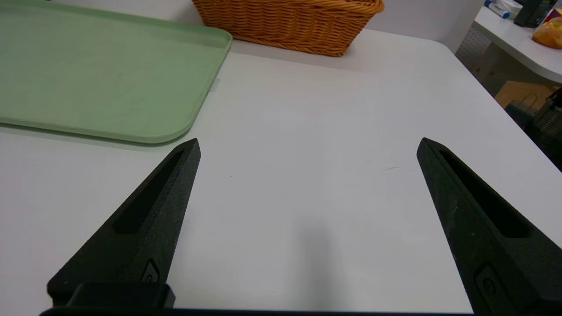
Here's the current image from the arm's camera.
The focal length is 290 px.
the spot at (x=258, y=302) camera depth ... 16.9 cm
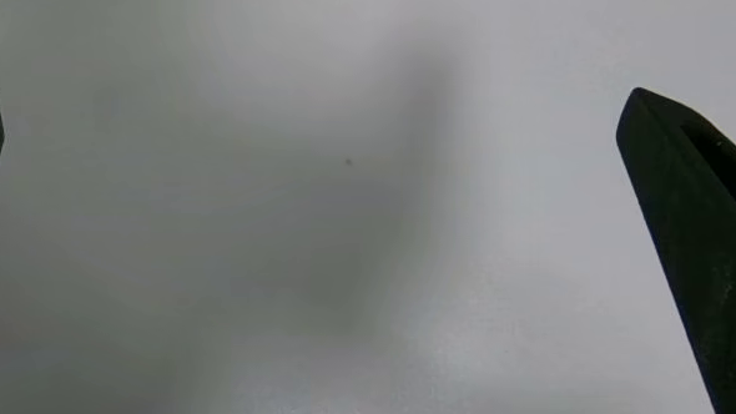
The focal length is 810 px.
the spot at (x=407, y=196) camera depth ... 19.1 cm
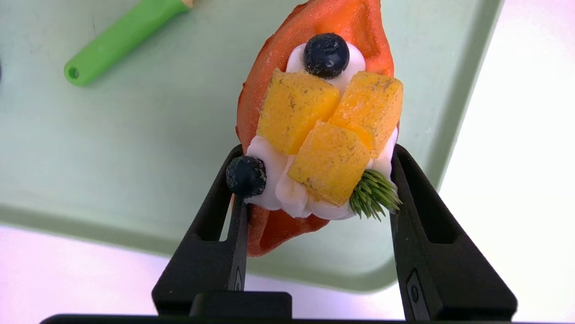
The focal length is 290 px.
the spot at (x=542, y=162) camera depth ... 19.4 cm
